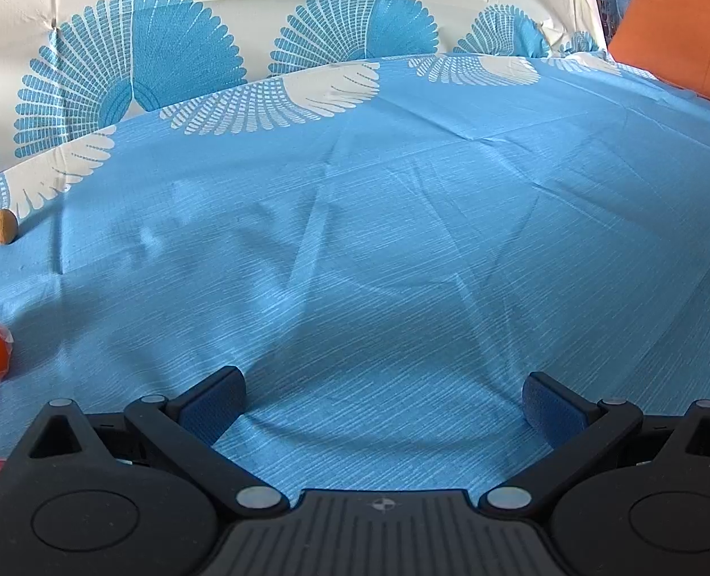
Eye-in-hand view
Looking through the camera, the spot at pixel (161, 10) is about 347 millimeters away.
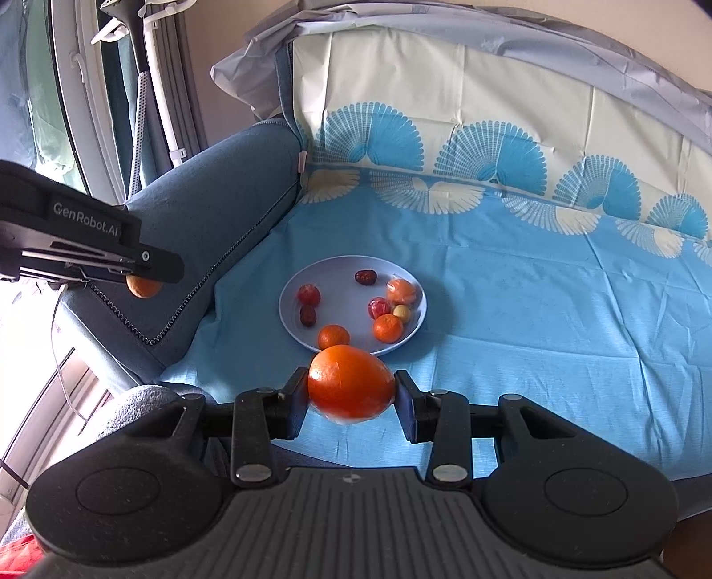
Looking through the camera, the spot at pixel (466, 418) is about 80 millimeters away.
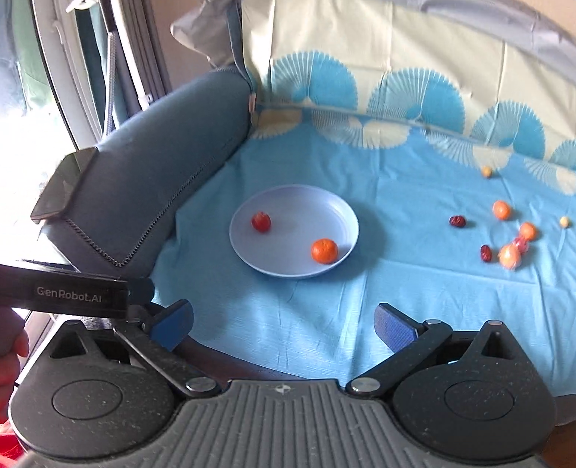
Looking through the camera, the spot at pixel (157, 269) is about 371 millimeters away.
